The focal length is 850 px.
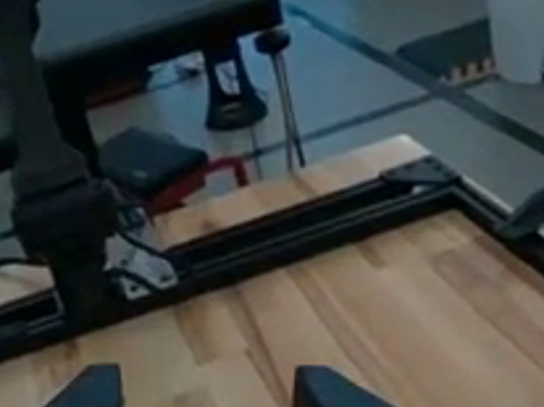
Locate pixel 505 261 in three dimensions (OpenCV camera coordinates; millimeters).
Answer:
(198, 52, 780)

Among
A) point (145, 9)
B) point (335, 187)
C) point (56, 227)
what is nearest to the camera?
point (56, 227)

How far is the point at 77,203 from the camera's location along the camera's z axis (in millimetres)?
735

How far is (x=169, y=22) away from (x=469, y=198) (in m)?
0.496

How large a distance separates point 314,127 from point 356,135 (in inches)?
7.97

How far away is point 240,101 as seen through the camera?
132.10 inches

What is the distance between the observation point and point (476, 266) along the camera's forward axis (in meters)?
0.778

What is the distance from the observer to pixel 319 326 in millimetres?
739

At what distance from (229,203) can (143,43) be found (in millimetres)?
318

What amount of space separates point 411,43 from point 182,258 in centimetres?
303.7

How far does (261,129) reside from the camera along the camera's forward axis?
321.7 centimetres

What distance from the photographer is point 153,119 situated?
3.443 metres

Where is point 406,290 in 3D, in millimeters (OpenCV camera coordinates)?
(112, 76, 764)

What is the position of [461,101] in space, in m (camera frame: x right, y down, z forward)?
(0.640, -0.351, 3.145)

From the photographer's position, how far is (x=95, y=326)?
31.17 inches

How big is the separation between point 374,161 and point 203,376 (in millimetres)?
361

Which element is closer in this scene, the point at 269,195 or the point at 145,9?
the point at 269,195

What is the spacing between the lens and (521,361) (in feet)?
2.179

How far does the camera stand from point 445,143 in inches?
113.57

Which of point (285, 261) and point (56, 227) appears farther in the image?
point (285, 261)

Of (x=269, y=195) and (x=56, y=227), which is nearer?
(x=56, y=227)

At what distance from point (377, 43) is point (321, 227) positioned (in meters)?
3.065

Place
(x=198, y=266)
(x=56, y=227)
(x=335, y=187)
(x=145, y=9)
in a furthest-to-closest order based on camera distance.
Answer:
1. (x=145, y=9)
2. (x=335, y=187)
3. (x=198, y=266)
4. (x=56, y=227)
